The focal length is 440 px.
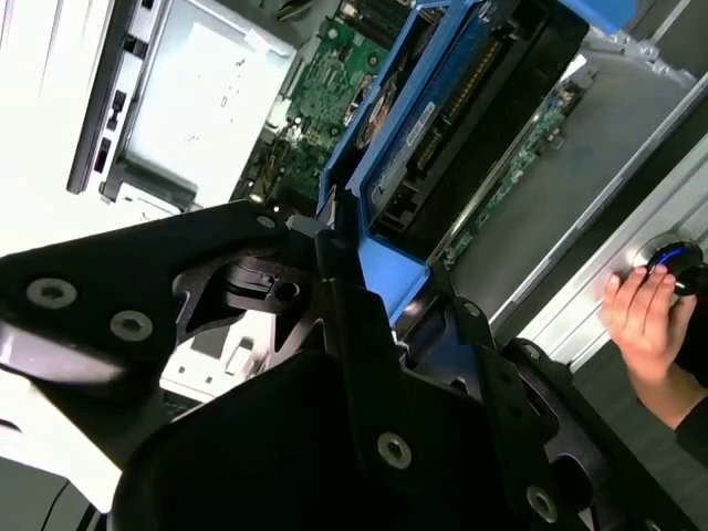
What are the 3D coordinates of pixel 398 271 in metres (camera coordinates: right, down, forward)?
(0.015, 0.003, 0.139)

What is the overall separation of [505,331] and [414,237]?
0.853ft

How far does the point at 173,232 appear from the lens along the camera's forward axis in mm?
88

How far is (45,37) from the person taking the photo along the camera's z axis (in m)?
0.259

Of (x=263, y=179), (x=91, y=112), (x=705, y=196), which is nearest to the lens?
(x=91, y=112)

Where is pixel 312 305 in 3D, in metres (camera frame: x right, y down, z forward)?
(-0.009, 0.010, 0.099)

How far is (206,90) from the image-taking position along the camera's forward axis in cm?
28.1

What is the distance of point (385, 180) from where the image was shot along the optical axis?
14.5 centimetres

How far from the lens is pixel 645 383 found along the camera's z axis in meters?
0.609

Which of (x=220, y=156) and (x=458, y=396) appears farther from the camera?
(x=220, y=156)

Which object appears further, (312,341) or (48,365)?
(312,341)

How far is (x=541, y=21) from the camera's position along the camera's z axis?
115mm

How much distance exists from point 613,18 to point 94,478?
5.77 inches

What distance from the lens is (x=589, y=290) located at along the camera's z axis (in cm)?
56.2

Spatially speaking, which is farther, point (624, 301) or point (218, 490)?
point (624, 301)

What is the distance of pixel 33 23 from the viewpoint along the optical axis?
0.257m

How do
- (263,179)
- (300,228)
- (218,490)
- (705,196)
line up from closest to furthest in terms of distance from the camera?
(218,490), (300,228), (263,179), (705,196)

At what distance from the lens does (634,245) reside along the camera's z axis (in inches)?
20.87

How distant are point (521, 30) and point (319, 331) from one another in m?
0.097

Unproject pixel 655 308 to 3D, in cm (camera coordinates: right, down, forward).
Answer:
(35.5, 5.3, 50.8)

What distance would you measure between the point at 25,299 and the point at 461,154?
0.370 ft

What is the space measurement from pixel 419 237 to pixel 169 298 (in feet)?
0.287

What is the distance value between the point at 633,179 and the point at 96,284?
34.1 centimetres
